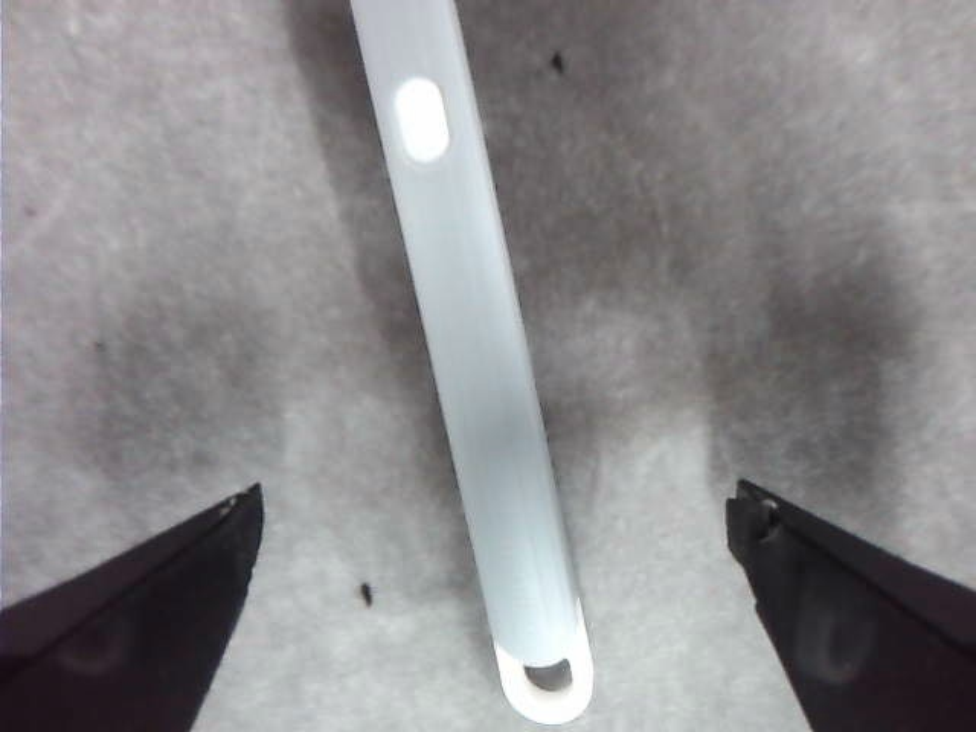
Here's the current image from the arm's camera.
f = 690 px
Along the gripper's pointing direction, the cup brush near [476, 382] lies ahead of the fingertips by 0.3 in.
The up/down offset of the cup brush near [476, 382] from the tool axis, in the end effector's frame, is 0.9 in up.
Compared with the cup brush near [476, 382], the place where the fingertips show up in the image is lower.
